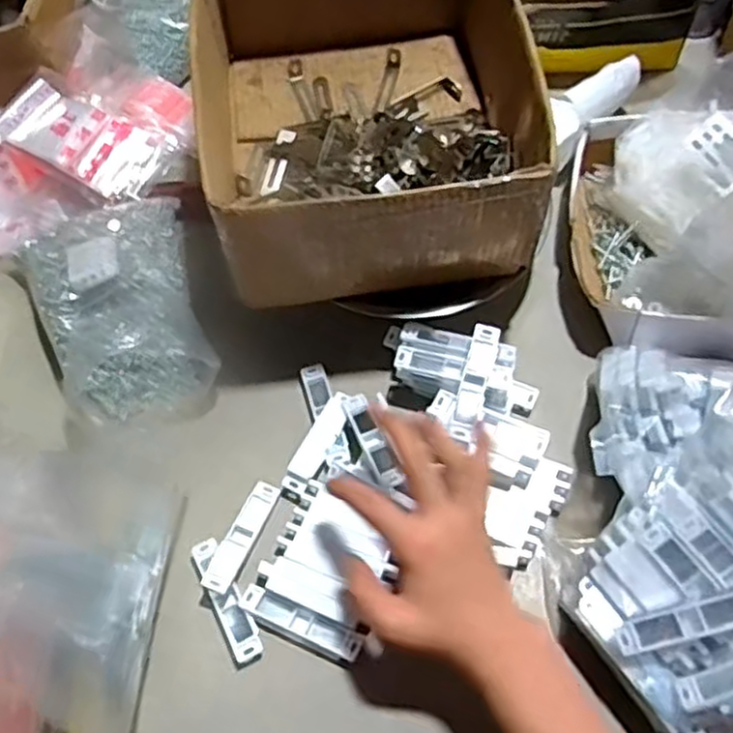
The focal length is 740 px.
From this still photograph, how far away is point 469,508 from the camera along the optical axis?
0.491m

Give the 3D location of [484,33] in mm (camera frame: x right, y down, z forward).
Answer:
(107, -300, 667)

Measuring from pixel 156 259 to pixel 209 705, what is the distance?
1.201 feet

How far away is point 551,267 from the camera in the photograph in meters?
0.691

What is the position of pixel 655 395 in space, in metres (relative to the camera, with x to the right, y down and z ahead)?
(0.215, 0.022, 0.552)

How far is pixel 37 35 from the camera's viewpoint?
74.2cm

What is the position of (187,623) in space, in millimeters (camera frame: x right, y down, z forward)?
(-132, 189, 545)

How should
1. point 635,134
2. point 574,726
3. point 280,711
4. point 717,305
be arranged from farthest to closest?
1. point 635,134
2. point 717,305
3. point 280,711
4. point 574,726

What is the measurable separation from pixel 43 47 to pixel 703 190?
0.654m

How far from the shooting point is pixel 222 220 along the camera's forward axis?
1.679ft

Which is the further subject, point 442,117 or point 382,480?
point 442,117

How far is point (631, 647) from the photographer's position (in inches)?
18.71

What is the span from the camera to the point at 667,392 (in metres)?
0.546

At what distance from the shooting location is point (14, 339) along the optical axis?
0.705 metres

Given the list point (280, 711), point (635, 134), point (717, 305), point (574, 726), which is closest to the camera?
point (574, 726)

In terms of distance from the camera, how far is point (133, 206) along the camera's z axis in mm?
687

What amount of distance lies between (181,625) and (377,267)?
30.8 cm

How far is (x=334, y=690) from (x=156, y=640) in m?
0.136

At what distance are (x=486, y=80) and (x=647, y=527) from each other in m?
0.413

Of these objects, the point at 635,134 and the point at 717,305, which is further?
the point at 635,134

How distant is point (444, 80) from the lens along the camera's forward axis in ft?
2.290

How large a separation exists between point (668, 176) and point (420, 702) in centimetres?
49.6
